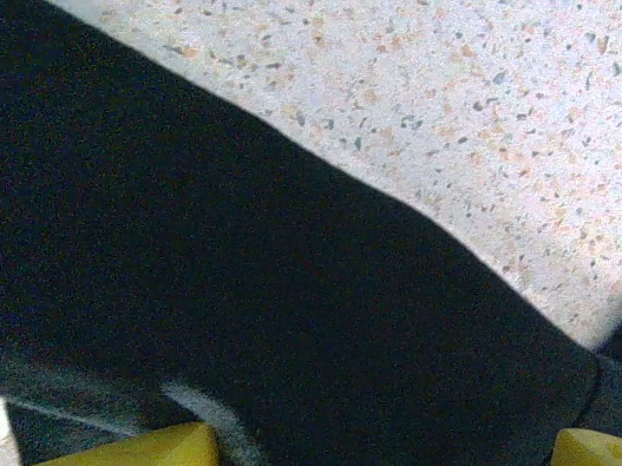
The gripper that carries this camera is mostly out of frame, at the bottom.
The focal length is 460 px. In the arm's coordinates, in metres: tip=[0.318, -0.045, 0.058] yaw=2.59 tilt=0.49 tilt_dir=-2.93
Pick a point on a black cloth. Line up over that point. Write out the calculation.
Black cloth: at (296, 330)
Where the gripper would land: (334, 386)
Error right in the image ~ -0.010 m
Error up in the image ~ 0.016 m
Image right, in the arm's axes = (cos(yaw), sin(yaw)) = (cos(2.59), sin(2.59)) = (-0.852, 0.524)
Image up, in the arm's axes = (-sin(yaw), cos(yaw)) = (-0.524, -0.852)
Move = error right * image right + error up * image up = -0.010 * (-0.852, 0.524) + 0.016 * (-0.524, -0.852) = (0.000, -0.019) m
Target = tip + move = (0.318, -0.045) + (0.000, -0.019) = (0.318, -0.064) m
Distance to move = sqrt(0.000**2 + (-0.019)**2) = 0.019 m
Lined up to begin with (within 0.02 m)? 0.019 < 0.02, so yes
